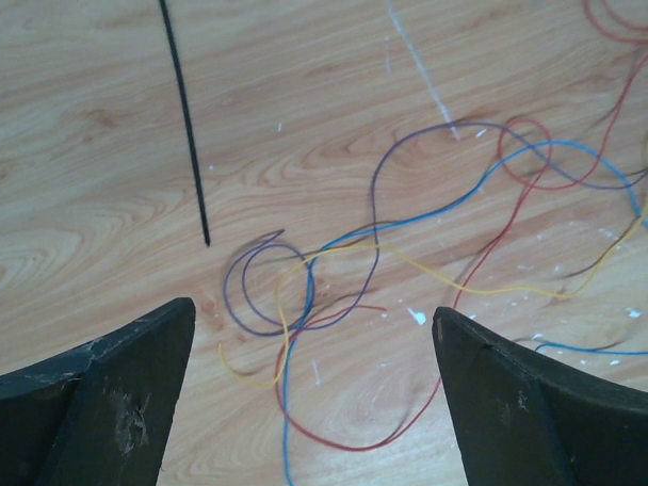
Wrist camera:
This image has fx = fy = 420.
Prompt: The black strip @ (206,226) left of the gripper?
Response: yep

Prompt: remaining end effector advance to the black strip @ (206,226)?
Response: About 153 millimeters, forward only.

